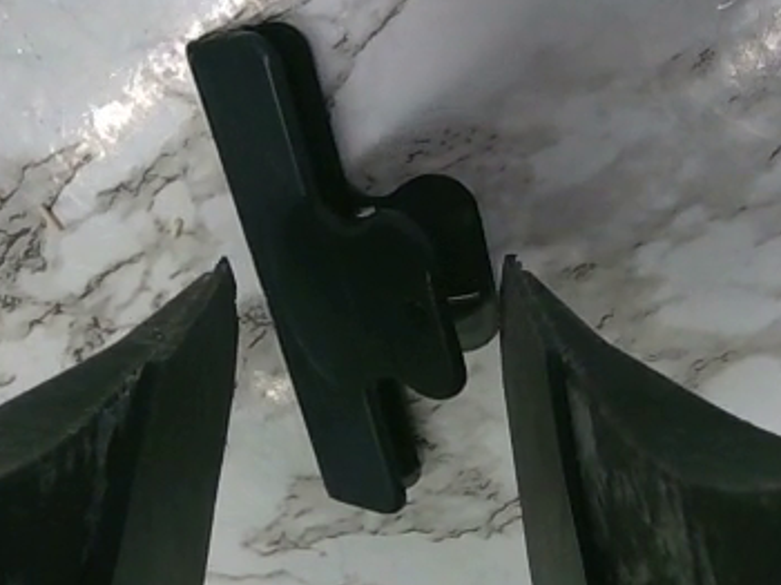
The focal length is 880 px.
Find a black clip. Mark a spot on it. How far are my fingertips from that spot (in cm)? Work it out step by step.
Where the fingertips would meet: at (367, 295), depth: about 14.9 cm
Black clip: at (380, 286), depth: about 15.2 cm
Ahead = object depth - fingertip depth = 15.2 - 14.9 = 0.3 cm
Right of the fingertips: about 0.2 cm
Down from the fingertips: about -0.1 cm
Distance = sqrt(ahead^2 + right^2 + down^2) = sqrt(0.3^2 + 0.2^2 + (-0.1)^2) = 0.4 cm
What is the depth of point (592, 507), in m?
0.079
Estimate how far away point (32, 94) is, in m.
0.170
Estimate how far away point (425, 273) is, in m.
0.145
